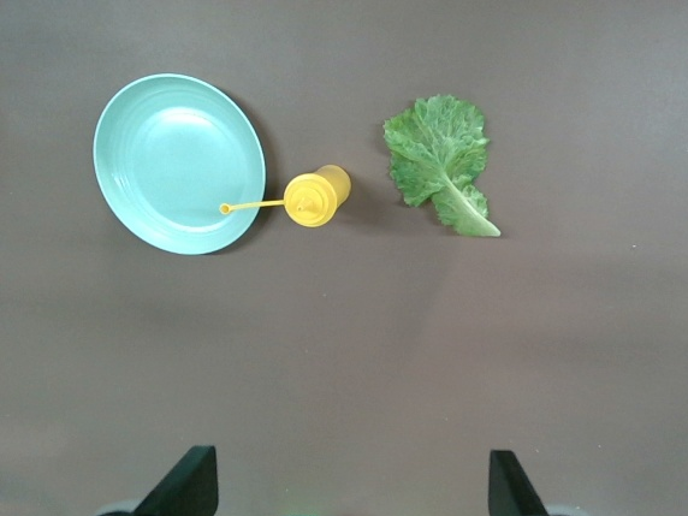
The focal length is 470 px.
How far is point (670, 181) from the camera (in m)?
0.53
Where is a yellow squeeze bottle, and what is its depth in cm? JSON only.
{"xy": [315, 196], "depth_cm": 40.4}
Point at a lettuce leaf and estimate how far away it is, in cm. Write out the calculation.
Location: (439, 158)
Endpoints: (431, 97), (446, 225)
Apparent span = √((446 − 431)² + (225 − 97)²) = 129 px
True span ≈ 14.0 cm
Depth = focal length × true span / apparent span = 470 × 14.0 / 129 = 51.0 cm
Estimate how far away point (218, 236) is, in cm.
55.5
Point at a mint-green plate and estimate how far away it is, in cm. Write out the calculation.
Location: (175, 162)
Endpoints: (179, 75), (179, 253)
Apparent span = 253 − 75 = 178 px
True span ≈ 19.8 cm
Depth = focal length × true span / apparent span = 470 × 19.8 / 178 = 52.3 cm
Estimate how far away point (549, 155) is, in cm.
52.6
